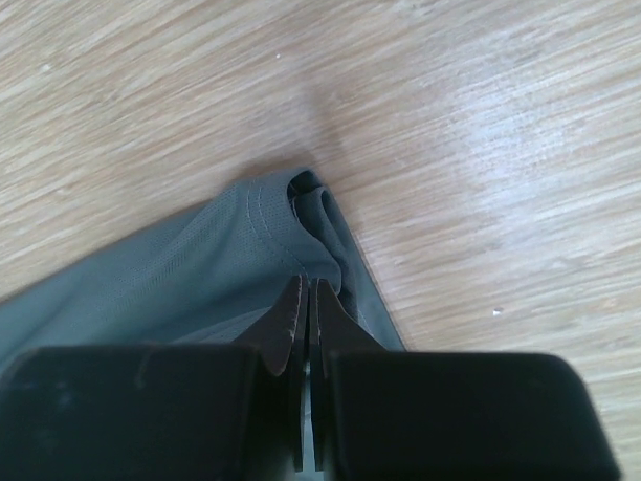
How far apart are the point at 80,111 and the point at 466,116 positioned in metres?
0.168

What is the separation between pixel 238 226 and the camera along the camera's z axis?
187 millimetres

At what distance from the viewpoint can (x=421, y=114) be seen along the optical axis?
0.538 feet

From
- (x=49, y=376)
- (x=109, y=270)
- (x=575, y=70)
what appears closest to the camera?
(x=49, y=376)

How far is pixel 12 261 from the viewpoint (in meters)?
0.222

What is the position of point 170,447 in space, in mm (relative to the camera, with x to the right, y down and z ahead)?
(-11, 15, 30)

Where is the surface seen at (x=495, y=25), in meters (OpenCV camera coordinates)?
(0.064, -0.078, 0.148)

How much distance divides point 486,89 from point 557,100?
0.027 meters

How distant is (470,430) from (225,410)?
1.9 cm

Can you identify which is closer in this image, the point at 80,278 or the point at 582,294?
the point at 582,294

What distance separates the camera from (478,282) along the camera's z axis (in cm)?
19.0

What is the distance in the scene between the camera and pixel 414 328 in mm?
205

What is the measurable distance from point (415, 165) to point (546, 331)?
10.4cm

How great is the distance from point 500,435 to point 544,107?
6.29 inches

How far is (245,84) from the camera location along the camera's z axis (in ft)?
0.551

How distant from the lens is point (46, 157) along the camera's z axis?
0.194 metres

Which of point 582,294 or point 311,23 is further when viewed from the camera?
point 582,294

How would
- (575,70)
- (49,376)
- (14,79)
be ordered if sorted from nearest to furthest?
(49,376) → (575,70) → (14,79)

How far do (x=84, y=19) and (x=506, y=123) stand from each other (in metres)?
0.177

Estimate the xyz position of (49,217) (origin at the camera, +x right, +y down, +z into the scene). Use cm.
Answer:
(-13.9, -1.2, 20.7)

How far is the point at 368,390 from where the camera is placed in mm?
33

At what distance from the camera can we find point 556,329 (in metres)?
0.195

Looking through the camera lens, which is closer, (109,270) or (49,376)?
(49,376)
